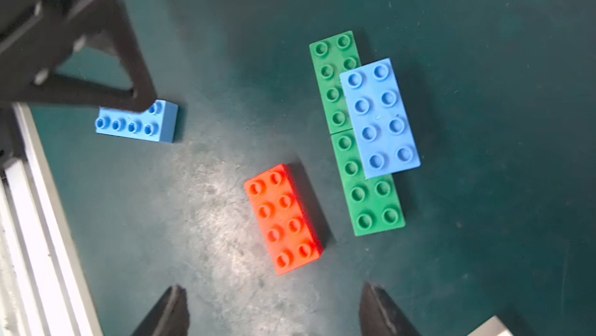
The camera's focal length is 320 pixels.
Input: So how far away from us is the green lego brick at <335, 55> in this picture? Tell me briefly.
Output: The distance between the lens and the green lego brick at <335, 55> is 9.2in.
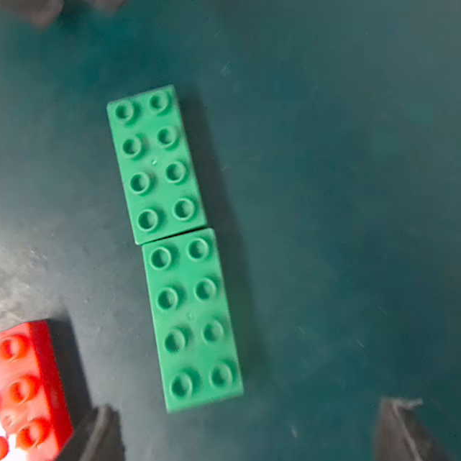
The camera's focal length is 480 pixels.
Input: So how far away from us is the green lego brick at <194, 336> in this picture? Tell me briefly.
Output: The distance between the lens and the green lego brick at <194, 336> is 8.3in.
